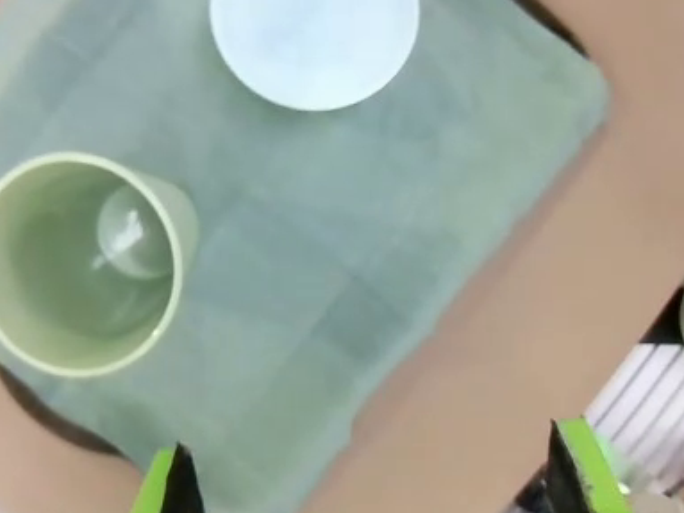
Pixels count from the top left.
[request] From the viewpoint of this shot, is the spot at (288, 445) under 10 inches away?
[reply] no
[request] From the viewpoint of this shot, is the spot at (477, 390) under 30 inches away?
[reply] yes
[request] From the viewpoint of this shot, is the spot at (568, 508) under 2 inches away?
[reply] no
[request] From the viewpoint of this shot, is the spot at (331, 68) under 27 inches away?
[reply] yes
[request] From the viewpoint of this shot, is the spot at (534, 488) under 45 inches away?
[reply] yes
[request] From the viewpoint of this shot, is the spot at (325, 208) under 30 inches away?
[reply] yes
